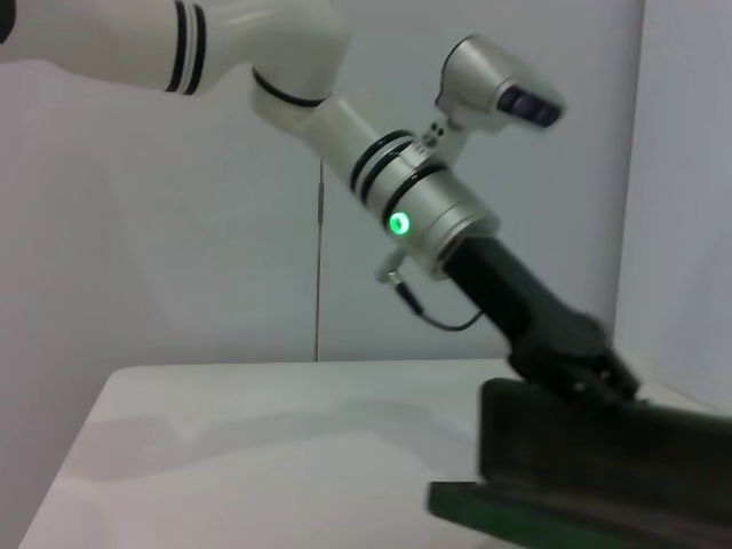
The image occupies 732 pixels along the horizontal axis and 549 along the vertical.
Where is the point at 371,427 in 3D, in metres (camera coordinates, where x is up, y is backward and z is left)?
(-0.136, -0.624, 0.002)

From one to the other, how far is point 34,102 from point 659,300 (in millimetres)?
700

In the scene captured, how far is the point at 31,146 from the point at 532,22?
1.815ft

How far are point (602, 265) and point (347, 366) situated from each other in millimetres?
347

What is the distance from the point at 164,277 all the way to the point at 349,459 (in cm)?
32.9

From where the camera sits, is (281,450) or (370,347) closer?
(281,450)

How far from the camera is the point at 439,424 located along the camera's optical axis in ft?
2.108

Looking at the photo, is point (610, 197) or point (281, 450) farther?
point (610, 197)

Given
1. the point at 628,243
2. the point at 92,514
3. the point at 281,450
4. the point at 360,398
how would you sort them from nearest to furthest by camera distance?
the point at 92,514
the point at 281,450
the point at 360,398
the point at 628,243

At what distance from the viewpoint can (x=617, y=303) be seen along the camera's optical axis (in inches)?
34.60

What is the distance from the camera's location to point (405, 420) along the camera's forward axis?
64.7cm

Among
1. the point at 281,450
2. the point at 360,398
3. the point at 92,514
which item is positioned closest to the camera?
the point at 92,514

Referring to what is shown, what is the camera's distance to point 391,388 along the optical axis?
740 mm

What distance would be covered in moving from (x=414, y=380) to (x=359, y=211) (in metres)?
0.202

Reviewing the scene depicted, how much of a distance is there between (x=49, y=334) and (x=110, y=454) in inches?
10.51

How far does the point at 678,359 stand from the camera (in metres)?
0.769

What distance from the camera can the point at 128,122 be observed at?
0.717 m

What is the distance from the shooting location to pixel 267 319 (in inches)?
31.35

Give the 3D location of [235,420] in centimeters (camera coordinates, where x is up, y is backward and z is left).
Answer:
(-12.8, -61.6, 12.3)

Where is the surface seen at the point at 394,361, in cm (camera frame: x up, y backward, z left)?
(-10.5, -84.1, -2.5)

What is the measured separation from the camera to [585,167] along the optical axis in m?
0.844

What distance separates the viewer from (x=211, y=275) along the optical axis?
0.770 m
